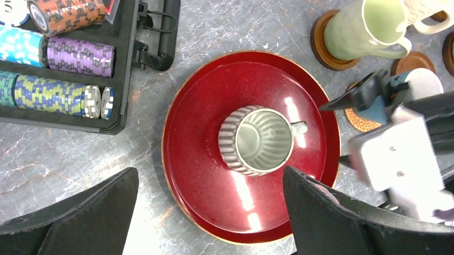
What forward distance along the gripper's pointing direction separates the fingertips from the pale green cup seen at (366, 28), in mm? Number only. 271
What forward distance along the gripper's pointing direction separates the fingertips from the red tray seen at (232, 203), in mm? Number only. 96
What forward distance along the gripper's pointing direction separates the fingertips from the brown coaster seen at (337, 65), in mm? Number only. 306
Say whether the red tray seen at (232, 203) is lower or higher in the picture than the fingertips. Lower.
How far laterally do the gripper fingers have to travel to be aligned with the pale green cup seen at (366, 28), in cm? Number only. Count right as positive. 22.7
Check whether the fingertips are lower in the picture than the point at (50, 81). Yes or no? Yes.
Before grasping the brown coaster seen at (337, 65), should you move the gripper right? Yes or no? Yes.
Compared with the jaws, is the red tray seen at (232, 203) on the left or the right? right
